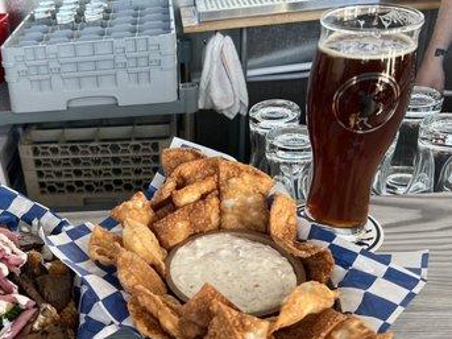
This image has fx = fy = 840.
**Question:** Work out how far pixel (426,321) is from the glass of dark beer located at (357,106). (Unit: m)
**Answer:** Straight-line distance, pixel (426,321) to the glass of dark beer located at (357,106): 0.199 metres.

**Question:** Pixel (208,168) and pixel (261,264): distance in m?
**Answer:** Measured in 3D, the distance from pixel (208,168) to pixel (261,264) is 0.128 metres.

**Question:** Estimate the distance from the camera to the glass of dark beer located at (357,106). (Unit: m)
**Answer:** The estimated depth of the glass of dark beer located at (357,106) from the camera is 0.753 metres.

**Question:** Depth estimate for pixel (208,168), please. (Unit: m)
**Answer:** The estimated depth of pixel (208,168) from the camera is 0.786 metres.

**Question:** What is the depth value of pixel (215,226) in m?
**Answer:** Pixel (215,226) is at a depth of 0.762 metres.

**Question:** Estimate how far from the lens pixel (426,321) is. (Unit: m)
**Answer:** Pixel (426,321) sits 0.724 metres from the camera.

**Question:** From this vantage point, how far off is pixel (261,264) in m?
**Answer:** The distance between the camera and pixel (261,264) comes out to 0.699 metres.

